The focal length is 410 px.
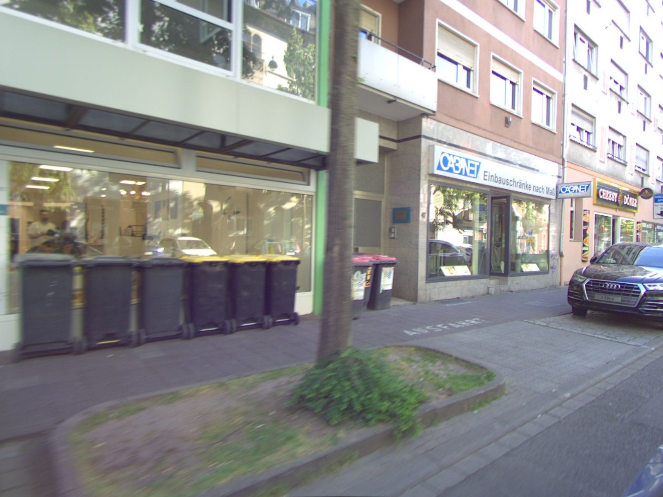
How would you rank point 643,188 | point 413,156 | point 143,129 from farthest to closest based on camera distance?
point 643,188, point 413,156, point 143,129

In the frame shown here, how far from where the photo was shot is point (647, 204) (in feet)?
68.3

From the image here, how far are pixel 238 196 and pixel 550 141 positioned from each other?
10607 millimetres

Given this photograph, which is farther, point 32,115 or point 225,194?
point 225,194

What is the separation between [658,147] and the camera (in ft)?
72.5

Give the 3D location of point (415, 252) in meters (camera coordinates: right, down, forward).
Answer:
(1.95, 0.09, 9.51)

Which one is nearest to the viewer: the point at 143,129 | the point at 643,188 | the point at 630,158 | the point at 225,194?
the point at 143,129

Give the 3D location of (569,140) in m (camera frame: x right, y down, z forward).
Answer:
(8.60, -3.76, 14.59)

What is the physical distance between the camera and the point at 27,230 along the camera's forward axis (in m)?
9.65

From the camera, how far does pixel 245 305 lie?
6.03 meters

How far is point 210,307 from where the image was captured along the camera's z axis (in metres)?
5.59

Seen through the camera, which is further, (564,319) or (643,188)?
(643,188)

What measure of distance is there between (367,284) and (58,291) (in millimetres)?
5000

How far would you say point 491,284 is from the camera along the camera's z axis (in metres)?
11.6

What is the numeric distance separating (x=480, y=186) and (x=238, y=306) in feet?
25.1

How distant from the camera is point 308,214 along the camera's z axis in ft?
25.2

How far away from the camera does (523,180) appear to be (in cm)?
1206

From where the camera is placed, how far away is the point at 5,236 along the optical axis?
15.7 feet

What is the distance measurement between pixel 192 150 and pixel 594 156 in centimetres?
1625

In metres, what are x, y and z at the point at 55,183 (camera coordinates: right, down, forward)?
(-8.30, -1.88, 12.60)

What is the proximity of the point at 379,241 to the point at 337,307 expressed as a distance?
134 inches

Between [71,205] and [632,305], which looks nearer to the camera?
[632,305]

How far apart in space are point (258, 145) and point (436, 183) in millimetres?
4887
